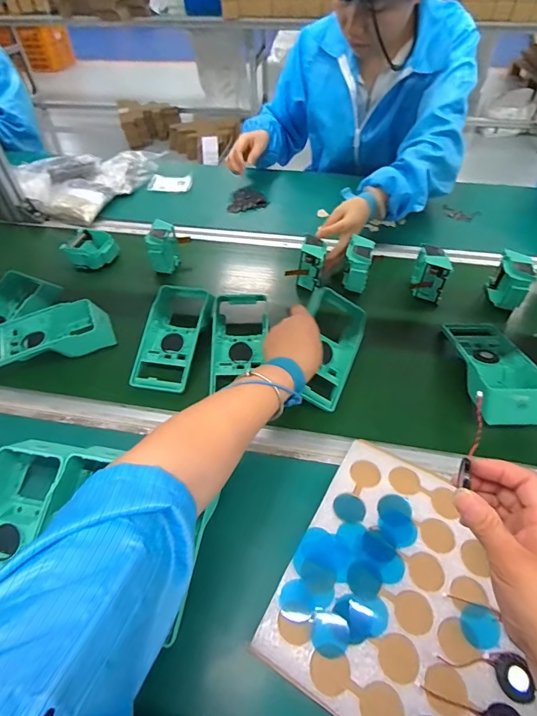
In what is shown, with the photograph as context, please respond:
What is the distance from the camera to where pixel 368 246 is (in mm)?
653

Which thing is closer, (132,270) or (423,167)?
(423,167)

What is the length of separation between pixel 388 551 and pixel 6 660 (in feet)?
1.083

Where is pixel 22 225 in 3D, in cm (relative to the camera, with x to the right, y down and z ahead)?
(-54.3, -29.1, 87.7)

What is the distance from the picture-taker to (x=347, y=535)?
16.26 inches

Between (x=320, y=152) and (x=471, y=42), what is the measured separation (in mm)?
364

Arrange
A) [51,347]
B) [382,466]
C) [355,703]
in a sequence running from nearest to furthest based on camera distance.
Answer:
[355,703]
[382,466]
[51,347]

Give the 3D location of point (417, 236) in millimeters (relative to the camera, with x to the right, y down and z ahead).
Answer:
(305, -248, 815)

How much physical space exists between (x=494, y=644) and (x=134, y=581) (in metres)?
0.318

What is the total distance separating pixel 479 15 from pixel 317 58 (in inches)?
68.52

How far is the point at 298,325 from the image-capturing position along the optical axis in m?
0.490

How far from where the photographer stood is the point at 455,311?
0.669 meters

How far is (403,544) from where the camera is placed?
1.326ft

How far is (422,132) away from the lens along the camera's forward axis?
30.34 inches

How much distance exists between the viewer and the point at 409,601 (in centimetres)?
37.3

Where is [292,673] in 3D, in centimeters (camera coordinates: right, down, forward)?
(2.1, 27.5, 34.6)

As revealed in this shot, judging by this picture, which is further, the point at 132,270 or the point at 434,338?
the point at 132,270

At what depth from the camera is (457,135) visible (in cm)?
75.7

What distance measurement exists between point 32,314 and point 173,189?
1.617ft

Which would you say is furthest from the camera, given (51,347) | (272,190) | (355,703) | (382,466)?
(272,190)

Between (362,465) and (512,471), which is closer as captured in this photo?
(512,471)

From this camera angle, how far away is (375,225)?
81.1 cm

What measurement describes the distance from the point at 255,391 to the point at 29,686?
0.837ft
